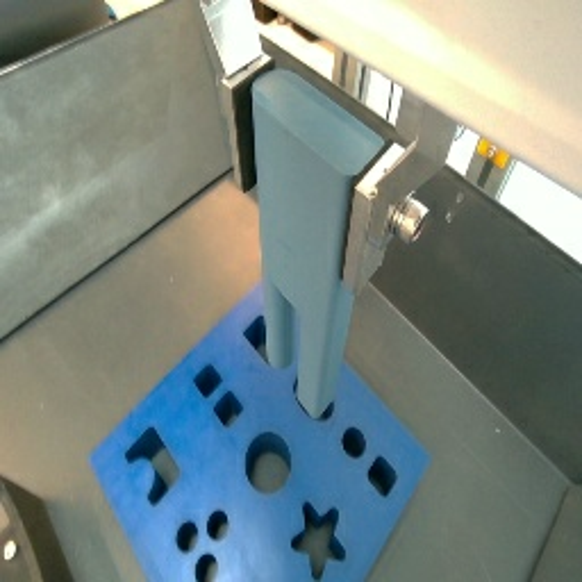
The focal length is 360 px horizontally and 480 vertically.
I want the one farther from the camera, the surface at (208, 96) or the surface at (333, 419).
The surface at (208, 96).
depth check: the surface at (471, 96) vs the surface at (173, 258), which is farther
The surface at (173, 258).
Tell me the distance from the camera to the surface at (201, 67). Report lengths in cm.
55 centimeters.
If you measured from the camera, would the surface at (303, 233) or the surface at (267, 510) be closer?
The surface at (303, 233).
Any idea how far the surface at (173, 258) is from the surface at (333, 419) in cm?
29 centimeters.
